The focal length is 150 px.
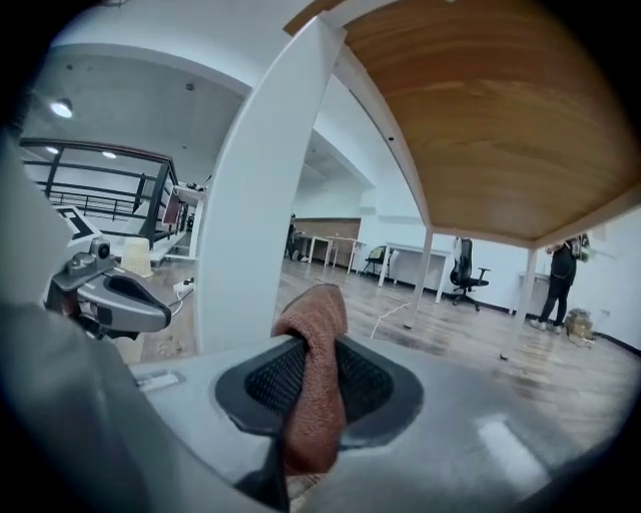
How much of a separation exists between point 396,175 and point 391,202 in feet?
2.223

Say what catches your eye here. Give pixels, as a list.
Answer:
- rust-brown cloth [315, 331]
- white table leg [250, 200]

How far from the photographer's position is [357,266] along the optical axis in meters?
3.504

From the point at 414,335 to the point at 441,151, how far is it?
37.72 inches

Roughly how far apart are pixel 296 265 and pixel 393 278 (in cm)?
207.1

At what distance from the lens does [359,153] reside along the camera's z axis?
2.581 m

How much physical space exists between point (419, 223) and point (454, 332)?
8.165 ft

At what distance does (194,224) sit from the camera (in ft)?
4.208

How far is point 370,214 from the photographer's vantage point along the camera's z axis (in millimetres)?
3422

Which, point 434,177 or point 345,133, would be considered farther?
point 345,133

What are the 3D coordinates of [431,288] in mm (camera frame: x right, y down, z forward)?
(2093, 562, 2514)

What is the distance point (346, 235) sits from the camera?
3967mm

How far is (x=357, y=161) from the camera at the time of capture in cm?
258.1

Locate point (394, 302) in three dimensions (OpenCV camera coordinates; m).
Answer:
(0.793, 0.479, 1.546)

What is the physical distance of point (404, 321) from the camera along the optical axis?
3.365 ft

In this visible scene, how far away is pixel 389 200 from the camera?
3.141 meters

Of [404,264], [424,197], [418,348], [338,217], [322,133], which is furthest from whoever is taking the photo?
[338,217]
